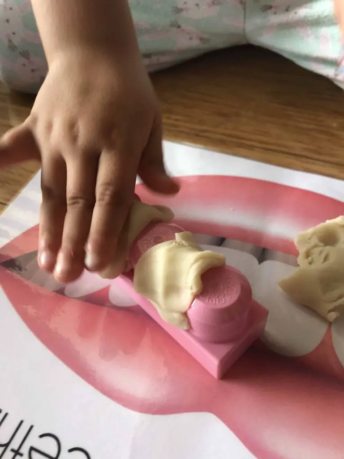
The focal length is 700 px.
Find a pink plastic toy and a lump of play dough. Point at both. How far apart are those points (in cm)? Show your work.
Pink plastic toy: at (208, 309), depth ≈ 25.3 cm
Lump of play dough: at (174, 276), depth ≈ 26.1 cm
Difference in the image plane ≈ 1.7 cm
Depth difference = 26.1 - 25.3 = 0.8 cm
Total distance = √(difference in the image plane² + depth difference²) = √(1.7² + 0.8²) = 1.9 cm
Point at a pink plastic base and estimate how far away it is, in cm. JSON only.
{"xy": [203, 348], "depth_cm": 26.4}
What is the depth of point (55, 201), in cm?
28.6
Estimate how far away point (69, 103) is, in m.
0.293
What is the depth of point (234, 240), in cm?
31.7
